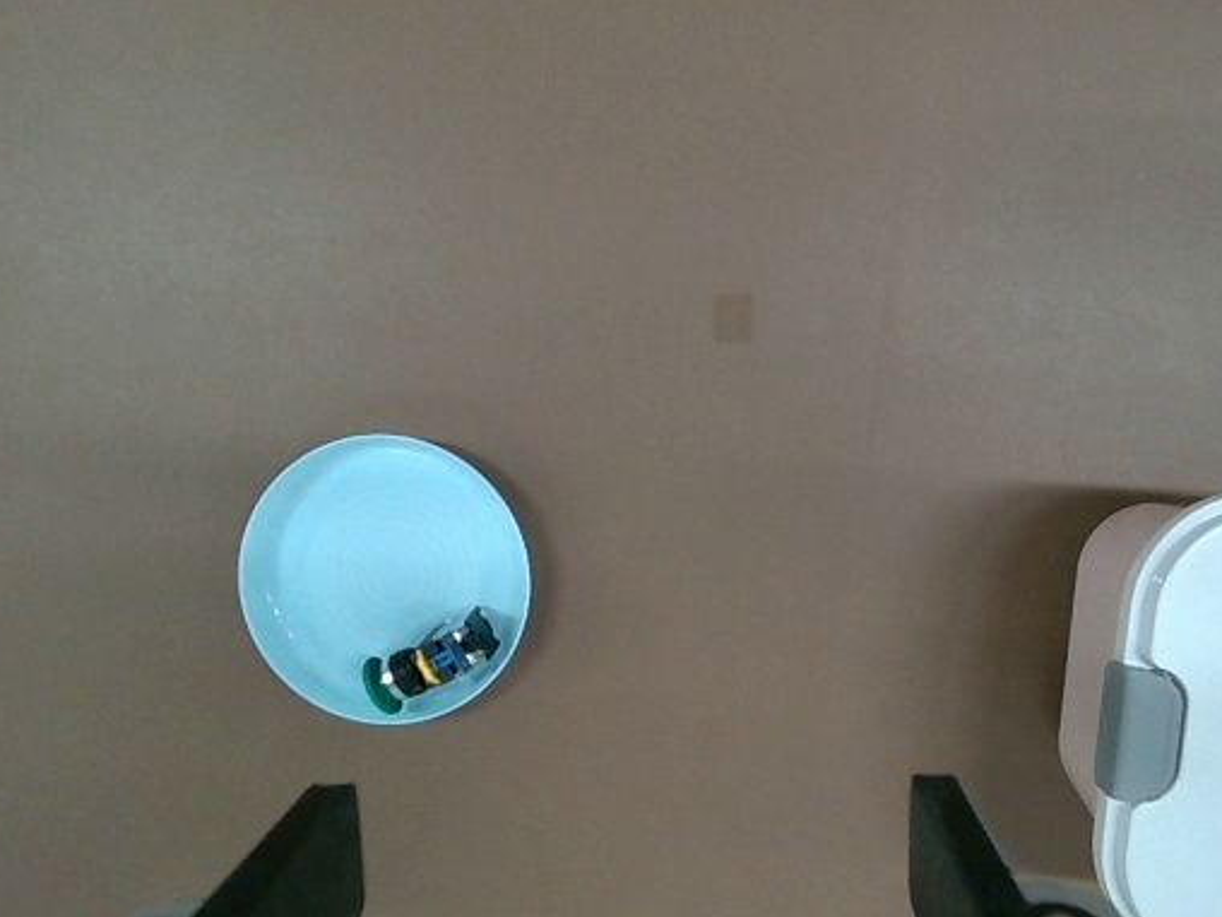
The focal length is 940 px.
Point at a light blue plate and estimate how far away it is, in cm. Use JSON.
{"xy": [381, 537], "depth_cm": 59.6}
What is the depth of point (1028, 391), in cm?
58.2
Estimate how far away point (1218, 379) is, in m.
0.58
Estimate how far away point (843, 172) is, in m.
0.57
